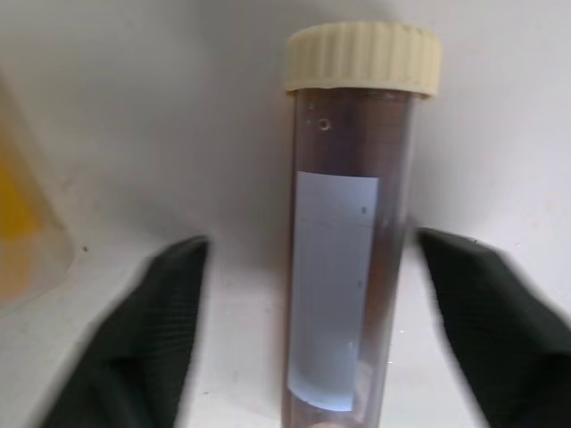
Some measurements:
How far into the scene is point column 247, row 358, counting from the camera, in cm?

About 11.7 centimetres from the camera.

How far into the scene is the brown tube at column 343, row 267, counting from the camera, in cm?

About 8.3 centimetres from the camera.

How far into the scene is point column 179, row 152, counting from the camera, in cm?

About 9.5 centimetres from the camera.

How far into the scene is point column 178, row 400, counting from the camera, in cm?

About 7.7 centimetres from the camera.

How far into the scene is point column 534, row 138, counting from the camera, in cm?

About 9.5 centimetres from the camera.

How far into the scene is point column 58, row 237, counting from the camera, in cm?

About 10.4 centimetres from the camera.

